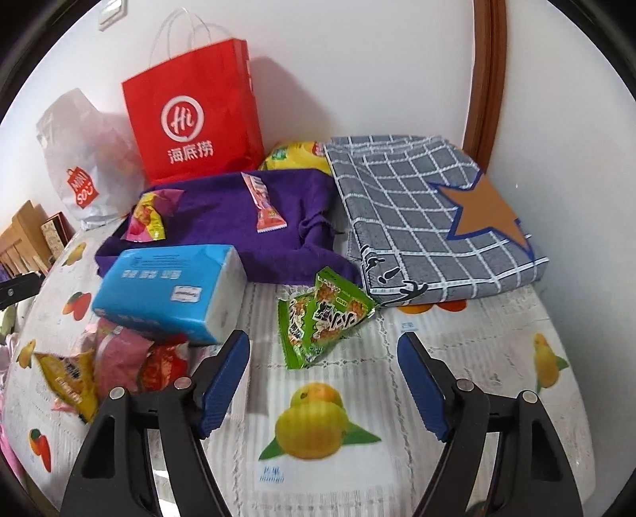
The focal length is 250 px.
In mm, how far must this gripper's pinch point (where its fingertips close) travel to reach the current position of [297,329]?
58

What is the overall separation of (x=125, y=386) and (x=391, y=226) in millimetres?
305

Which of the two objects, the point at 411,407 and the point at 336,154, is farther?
the point at 336,154

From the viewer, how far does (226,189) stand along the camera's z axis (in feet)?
1.25

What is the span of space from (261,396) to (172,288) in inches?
4.48

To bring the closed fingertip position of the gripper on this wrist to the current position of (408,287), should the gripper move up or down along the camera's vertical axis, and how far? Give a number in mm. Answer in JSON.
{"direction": "up", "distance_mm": 22}

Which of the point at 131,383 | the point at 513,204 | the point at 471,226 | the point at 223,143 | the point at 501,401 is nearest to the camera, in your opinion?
the point at 501,401

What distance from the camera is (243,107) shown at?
29.9cm

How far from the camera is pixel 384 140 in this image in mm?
393

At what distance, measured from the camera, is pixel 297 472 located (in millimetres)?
127

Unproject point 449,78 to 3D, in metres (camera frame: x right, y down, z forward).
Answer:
(0.268, -0.402, 0.343)

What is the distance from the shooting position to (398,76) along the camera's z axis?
13.90 inches

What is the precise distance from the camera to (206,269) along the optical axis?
0.617ft

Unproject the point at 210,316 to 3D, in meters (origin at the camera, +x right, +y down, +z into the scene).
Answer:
(-0.082, 0.034, 0.166)

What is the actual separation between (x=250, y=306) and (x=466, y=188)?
35.3cm

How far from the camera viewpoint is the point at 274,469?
127 mm

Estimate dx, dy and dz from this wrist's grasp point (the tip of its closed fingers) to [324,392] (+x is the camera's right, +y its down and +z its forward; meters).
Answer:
(0.001, 0.058, 0.046)

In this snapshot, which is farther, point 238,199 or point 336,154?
point 238,199

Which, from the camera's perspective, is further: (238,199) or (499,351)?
(238,199)

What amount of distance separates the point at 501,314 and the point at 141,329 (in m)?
0.36

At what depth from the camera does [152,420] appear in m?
0.06

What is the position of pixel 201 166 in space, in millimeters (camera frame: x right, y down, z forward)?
(-211, -183, 366)

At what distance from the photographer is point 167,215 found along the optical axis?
0.30 meters

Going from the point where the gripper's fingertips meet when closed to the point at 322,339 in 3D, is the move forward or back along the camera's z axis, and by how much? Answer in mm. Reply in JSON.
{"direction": "forward", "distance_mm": 54}

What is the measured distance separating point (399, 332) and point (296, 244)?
0.485 feet

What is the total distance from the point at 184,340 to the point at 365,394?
15.1 centimetres

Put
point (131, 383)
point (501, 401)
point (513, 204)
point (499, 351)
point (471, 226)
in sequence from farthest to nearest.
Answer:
point (513, 204) → point (471, 226) → point (499, 351) → point (131, 383) → point (501, 401)
